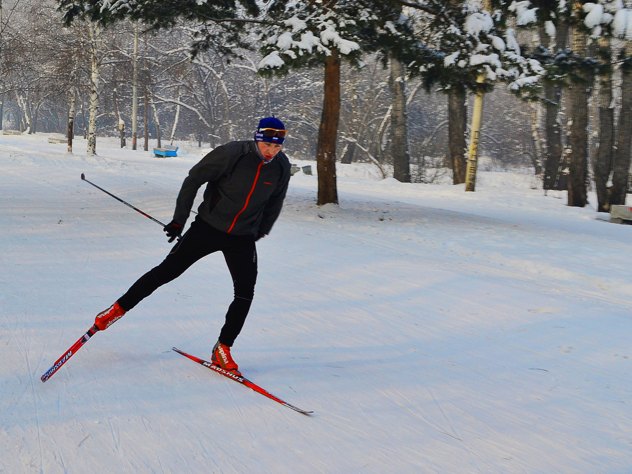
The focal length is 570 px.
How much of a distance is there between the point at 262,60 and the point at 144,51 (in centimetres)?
3365

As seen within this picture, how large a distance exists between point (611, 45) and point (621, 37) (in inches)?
140

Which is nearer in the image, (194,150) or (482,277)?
(482,277)

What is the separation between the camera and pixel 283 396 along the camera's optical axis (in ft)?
12.3

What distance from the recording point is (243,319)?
4082 mm

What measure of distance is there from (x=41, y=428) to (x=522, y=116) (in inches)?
2005

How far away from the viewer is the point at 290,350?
466cm

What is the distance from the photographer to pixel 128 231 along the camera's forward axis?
9859 millimetres

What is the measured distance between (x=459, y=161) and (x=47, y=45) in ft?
69.4

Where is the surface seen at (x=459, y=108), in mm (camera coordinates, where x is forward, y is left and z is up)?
(23110, -5814, 5203)

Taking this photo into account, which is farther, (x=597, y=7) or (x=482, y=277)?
(x=597, y=7)

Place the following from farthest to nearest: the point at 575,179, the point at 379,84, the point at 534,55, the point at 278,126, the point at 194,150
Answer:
1. the point at 194,150
2. the point at 379,84
3. the point at 575,179
4. the point at 534,55
5. the point at 278,126

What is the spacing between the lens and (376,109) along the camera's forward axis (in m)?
39.7

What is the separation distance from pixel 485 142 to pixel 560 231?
138 ft

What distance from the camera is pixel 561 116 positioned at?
4400 centimetres

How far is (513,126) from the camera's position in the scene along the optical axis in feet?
174

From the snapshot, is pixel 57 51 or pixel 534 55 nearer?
pixel 534 55

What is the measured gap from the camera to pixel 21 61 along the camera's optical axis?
30.8 meters

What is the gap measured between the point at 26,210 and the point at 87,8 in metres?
5.36

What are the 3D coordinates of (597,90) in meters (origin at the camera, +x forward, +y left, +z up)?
(19.06, -9.42, 4.90)

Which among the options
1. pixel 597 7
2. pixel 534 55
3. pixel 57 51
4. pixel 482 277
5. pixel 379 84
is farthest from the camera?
pixel 379 84

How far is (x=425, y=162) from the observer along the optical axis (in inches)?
1036

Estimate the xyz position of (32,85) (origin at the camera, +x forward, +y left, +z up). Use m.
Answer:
(47.69, 23.68, 12.67)
